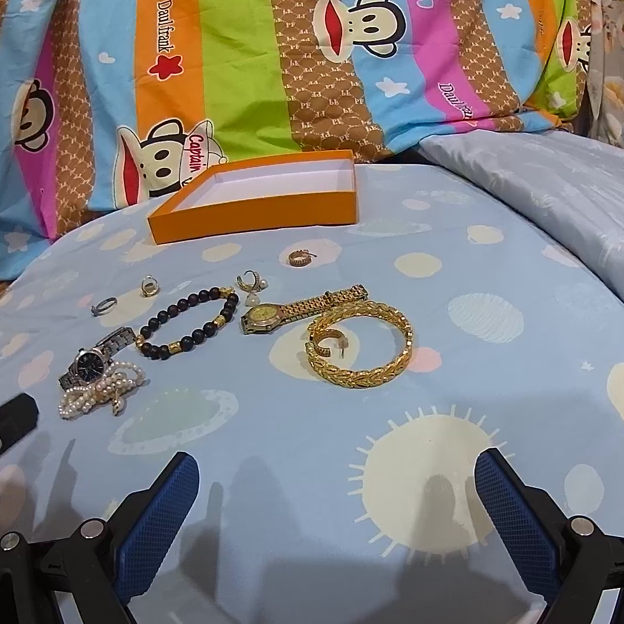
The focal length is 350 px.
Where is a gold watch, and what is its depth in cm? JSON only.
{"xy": [300, 309], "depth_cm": 20.4}
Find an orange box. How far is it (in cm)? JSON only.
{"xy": [253, 201], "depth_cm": 27.4}
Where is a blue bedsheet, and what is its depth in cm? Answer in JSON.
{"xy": [530, 298], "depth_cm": 20.5}
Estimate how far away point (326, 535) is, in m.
0.116
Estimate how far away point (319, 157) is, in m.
0.419
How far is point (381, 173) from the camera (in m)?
0.415
